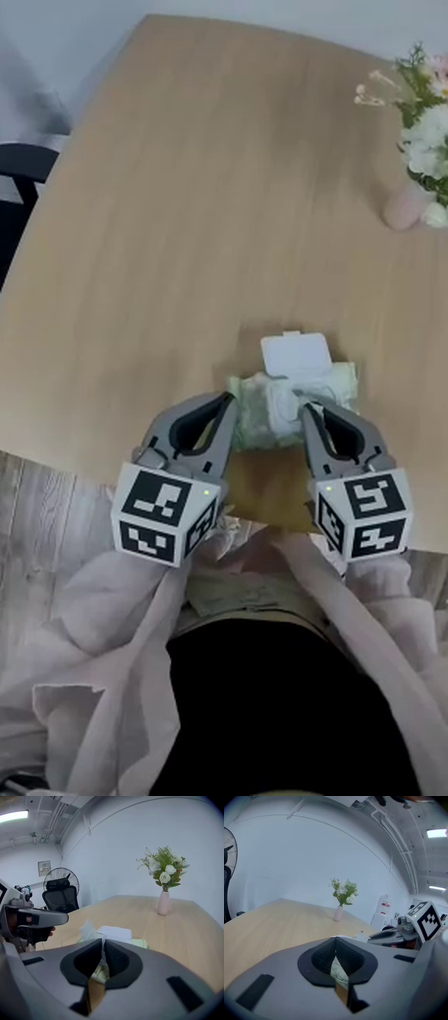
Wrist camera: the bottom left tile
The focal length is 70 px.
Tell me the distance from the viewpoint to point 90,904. about 1.517 m
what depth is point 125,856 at about 0.725 m
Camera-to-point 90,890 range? about 1.350 m
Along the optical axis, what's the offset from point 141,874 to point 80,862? about 0.526 m
